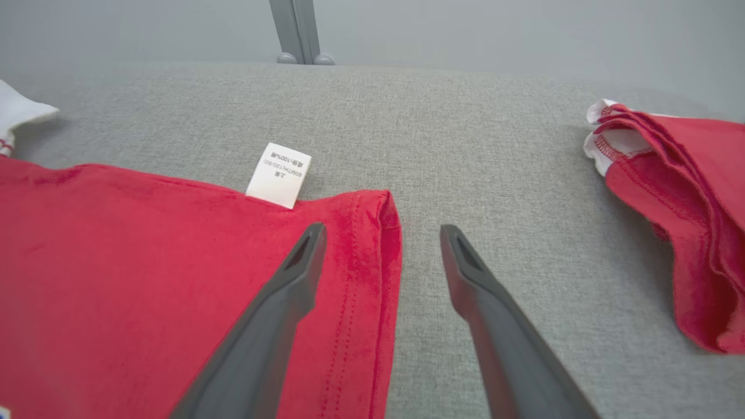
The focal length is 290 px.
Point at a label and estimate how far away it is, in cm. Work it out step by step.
Location: (278, 174)
Opposite edges: (268, 201), (289, 148)
Apparent span = √((289 - 268)² + (201 - 148)²) = 57 px
Physical span ≈ 3.1 cm
Distance = focal length · physical span / apparent span = 290 · 3.1 / 57 = 15.8 cm
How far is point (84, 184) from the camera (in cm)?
16.2
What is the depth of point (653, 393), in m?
0.11
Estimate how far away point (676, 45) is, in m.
0.48
